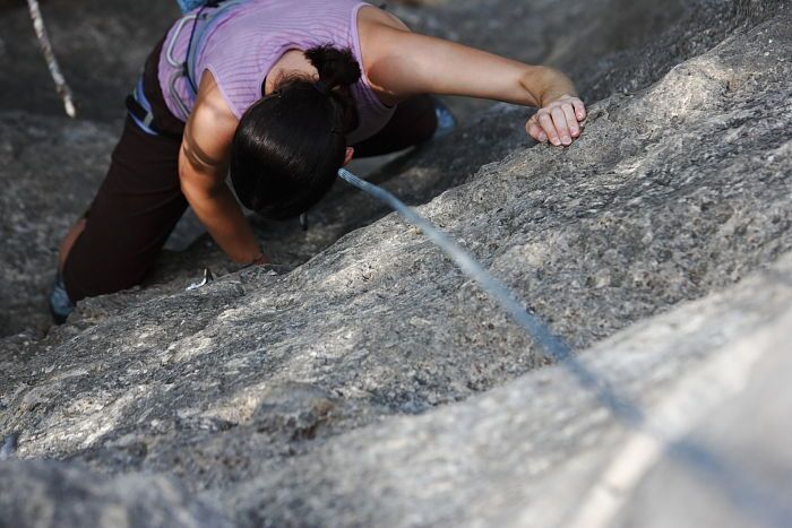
Query: Which of the harness strap at (141,110) and the gray rope at (470,270) is at the greater distance from the camera?
Result: the harness strap
Query: Let me know whether the harness strap at (141,110) exceeds 0.1 metres in width. (yes/no)
Result: no
Query: Can you estimate how wide the black climbing pants actually is?
Result: around 0.32 metres
Query: Camera-to-black climbing pants range?
Result: around 2.89 metres
